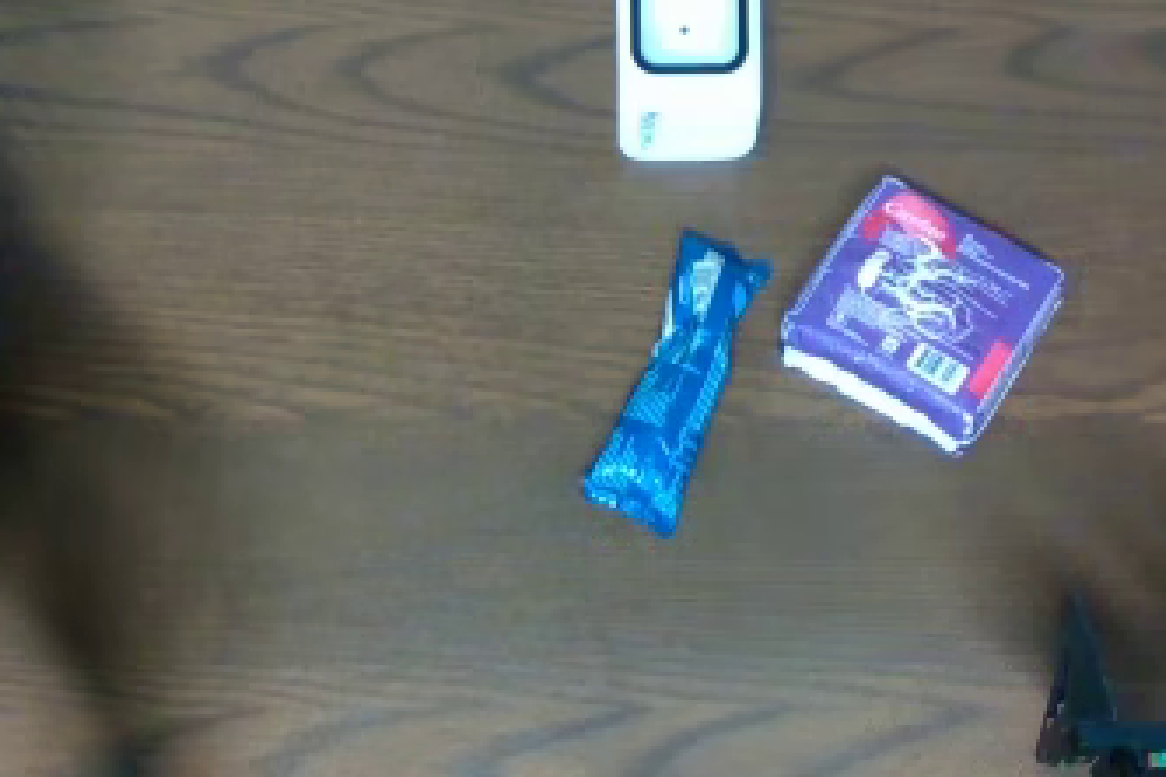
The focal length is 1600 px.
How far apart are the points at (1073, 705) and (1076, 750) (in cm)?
2.3
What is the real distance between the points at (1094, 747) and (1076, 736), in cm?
1.7
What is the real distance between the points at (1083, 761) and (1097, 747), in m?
0.021
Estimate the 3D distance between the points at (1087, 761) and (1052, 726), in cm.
2.8
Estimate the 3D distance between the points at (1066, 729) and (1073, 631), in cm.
5.5
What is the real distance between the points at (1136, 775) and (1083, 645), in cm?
6.7
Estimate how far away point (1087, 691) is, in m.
0.712
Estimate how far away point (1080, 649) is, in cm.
73.1
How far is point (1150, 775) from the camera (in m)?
0.692
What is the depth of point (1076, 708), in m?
0.706
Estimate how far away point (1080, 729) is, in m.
0.700
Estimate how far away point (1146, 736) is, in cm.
69.7
